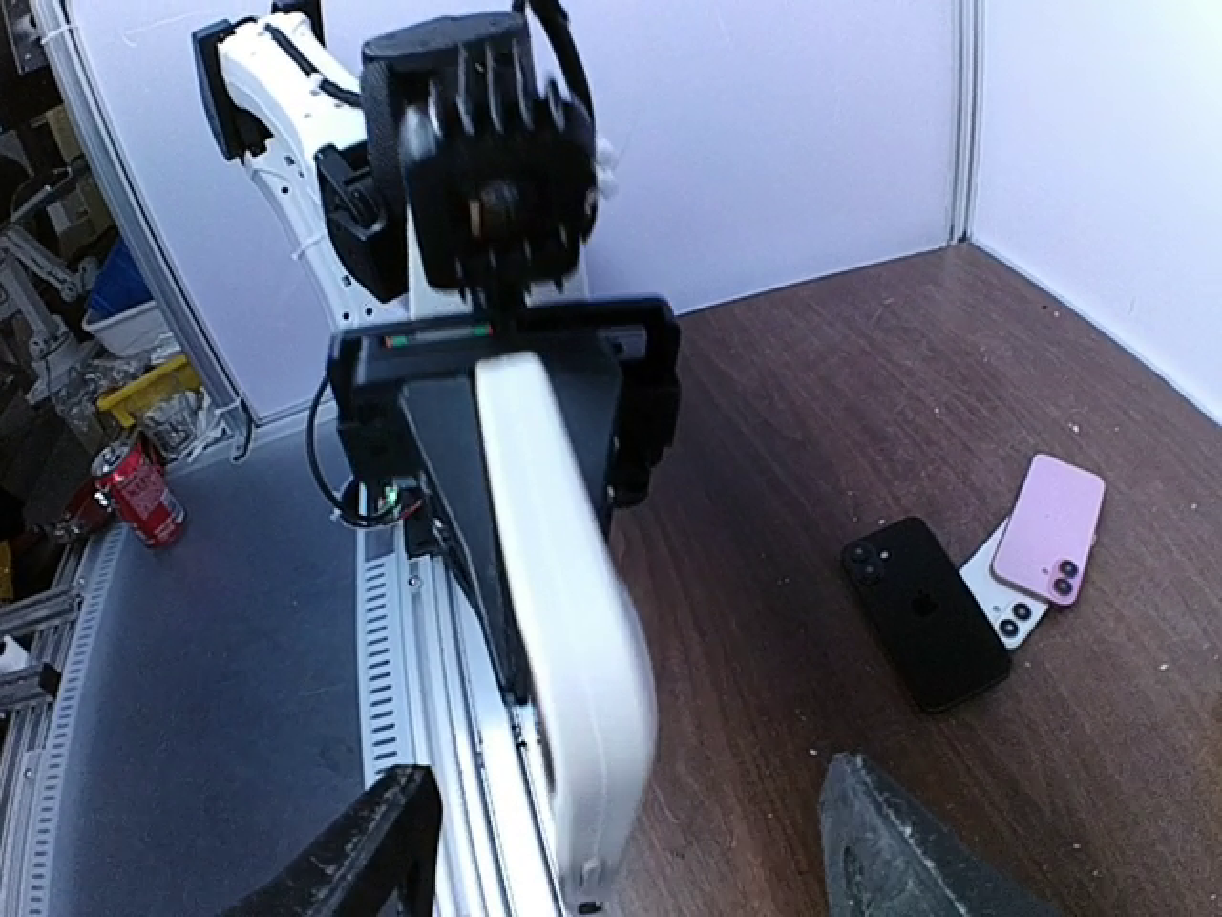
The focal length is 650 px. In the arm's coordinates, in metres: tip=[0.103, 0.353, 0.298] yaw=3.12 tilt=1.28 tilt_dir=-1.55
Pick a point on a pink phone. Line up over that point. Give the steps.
Pink phone: at (1041, 554)
Spot straight below the gripper: (630, 801)
Gap right in the image ≈ 0.266 m
Gap up in the image ≈ 0.224 m
Image right, in the arm's axes = (cos(yaw), sin(yaw)) = (cos(3.12), sin(3.12)) = (-1.000, 0.022)
Image up, in the arm's axes = (-sin(yaw), cos(yaw)) = (-0.022, -1.000)
Move = gap right · image right + gap up · image up = 0.266 · (-1.000, 0.022) + 0.224 · (-0.022, -1.000) = (-0.271, -0.218) m
Goal = tip + move = (0.103, 0.353) + (-0.271, -0.218) = (-0.168, 0.135) m
Length of the move = √((-0.271)² + (-0.218)²) = 0.348 m
Already lined up (within 0.02 m)? 0.348 ≥ 0.02, so no
